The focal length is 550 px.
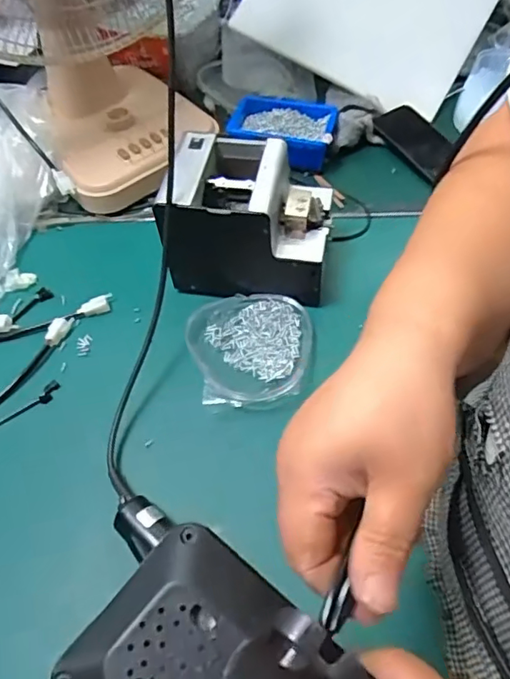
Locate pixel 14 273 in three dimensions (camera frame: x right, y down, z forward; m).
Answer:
(-0.312, -0.088, 0.728)

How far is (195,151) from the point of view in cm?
62.5

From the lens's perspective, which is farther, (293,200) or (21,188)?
(21,188)

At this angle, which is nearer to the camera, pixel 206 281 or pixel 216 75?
pixel 206 281

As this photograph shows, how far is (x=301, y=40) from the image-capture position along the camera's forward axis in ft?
3.298

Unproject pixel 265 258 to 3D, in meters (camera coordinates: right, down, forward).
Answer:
(0.012, -0.092, 0.619)

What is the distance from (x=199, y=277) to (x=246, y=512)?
0.281 meters

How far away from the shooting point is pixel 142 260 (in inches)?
31.46

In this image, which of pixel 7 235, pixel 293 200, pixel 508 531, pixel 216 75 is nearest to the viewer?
pixel 508 531

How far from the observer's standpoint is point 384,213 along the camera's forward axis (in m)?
0.747

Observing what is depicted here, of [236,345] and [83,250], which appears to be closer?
[236,345]

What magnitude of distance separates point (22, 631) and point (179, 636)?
39.8 cm

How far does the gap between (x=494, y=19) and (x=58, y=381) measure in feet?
3.009

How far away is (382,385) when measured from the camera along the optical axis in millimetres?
237

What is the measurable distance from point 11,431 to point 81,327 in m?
0.141

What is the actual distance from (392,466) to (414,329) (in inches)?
2.61

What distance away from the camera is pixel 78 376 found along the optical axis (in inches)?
25.31

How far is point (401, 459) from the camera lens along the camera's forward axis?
225mm

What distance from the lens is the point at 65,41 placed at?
696mm

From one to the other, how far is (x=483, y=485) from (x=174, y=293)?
0.478 meters

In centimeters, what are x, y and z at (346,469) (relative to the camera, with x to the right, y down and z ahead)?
(3.8, 5.3, 22.7)

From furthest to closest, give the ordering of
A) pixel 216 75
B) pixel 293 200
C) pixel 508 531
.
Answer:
pixel 216 75 > pixel 293 200 > pixel 508 531

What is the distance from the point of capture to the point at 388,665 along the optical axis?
0.790ft
